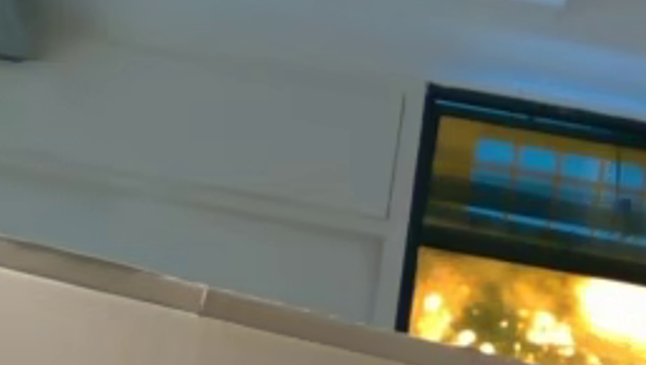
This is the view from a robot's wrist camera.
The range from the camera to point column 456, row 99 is 2.75 m.
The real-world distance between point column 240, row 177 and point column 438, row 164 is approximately 0.65 m.
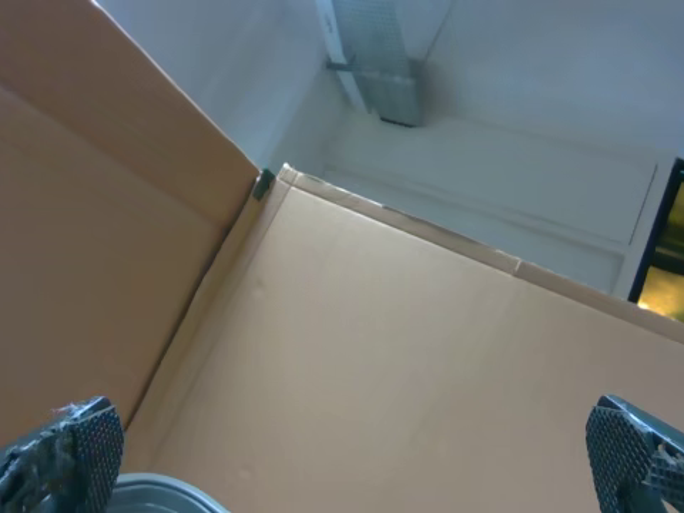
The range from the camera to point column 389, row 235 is 0.88 m.
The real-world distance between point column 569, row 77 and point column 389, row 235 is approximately 1.75 m.
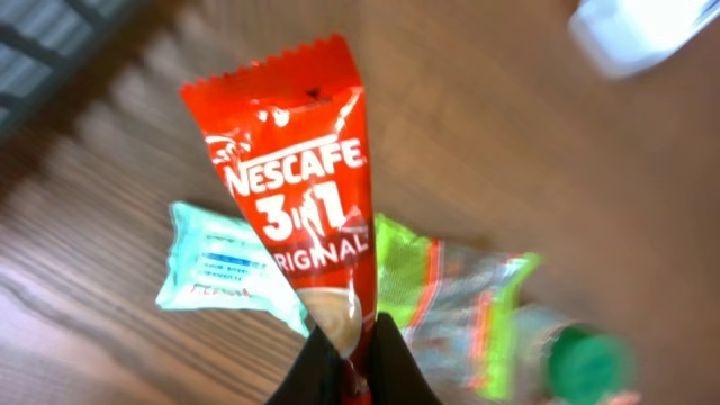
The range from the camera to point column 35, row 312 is 0.27 m.
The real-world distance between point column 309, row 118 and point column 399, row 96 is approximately 0.29 m.
